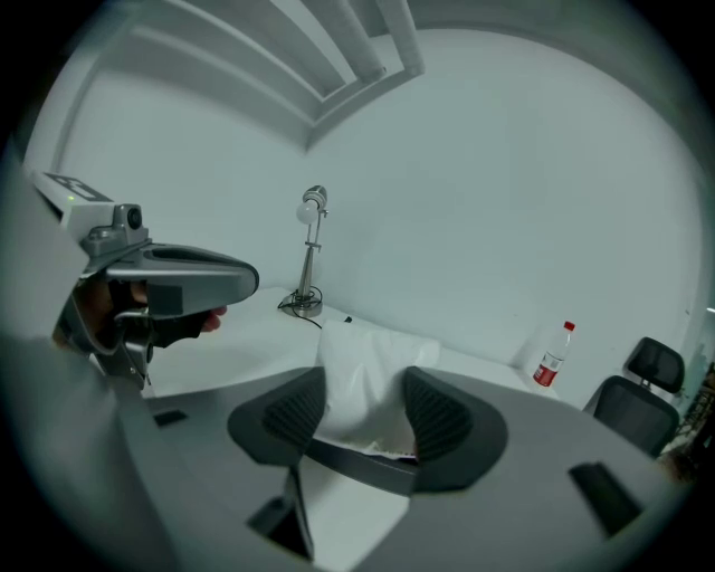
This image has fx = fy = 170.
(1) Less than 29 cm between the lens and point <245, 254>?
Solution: no
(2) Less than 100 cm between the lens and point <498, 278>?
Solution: yes
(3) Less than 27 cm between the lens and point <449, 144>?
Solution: no
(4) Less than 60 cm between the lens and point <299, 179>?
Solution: no
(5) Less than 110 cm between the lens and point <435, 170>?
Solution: yes
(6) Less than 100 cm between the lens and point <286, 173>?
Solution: yes
